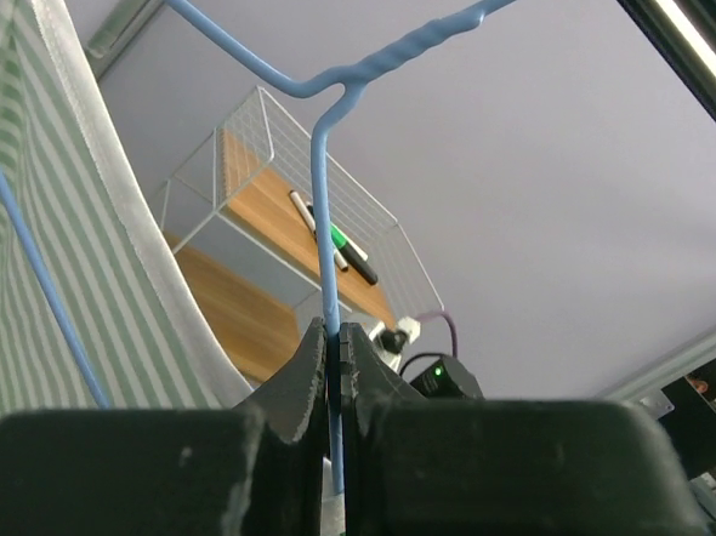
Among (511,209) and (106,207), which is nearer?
(106,207)

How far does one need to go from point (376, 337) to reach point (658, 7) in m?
0.628

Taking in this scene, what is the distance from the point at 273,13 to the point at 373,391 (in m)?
0.858

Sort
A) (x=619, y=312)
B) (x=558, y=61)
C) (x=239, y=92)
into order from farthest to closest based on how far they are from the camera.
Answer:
(x=239, y=92) → (x=619, y=312) → (x=558, y=61)

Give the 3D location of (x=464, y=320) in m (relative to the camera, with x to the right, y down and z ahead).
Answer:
(0.186, 0.092, 0.838)

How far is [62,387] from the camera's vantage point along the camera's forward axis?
22.6 cm

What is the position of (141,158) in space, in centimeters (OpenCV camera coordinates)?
(-41.4, -21.0, 89.6)

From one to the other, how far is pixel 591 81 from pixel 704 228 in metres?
0.285

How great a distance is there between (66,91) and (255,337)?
1.689ft

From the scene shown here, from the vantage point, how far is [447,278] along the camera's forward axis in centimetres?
82.8

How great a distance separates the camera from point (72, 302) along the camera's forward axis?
20.5cm

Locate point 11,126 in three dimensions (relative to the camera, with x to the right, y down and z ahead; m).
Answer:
(-0.146, -0.060, 0.195)

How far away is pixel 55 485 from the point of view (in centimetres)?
3.0

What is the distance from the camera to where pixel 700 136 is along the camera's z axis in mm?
713

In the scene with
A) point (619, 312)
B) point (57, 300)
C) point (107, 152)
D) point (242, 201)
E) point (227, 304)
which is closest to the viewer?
point (107, 152)

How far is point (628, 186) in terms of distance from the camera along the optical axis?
2.440 feet

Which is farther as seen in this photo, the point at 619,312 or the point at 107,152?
the point at 619,312

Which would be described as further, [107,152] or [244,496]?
[107,152]

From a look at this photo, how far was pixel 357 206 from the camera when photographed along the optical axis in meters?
0.755

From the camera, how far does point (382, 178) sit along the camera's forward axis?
32.03 inches

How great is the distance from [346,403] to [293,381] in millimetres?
13

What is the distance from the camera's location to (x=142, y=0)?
80.4 cm

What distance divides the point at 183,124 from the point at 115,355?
76.8cm
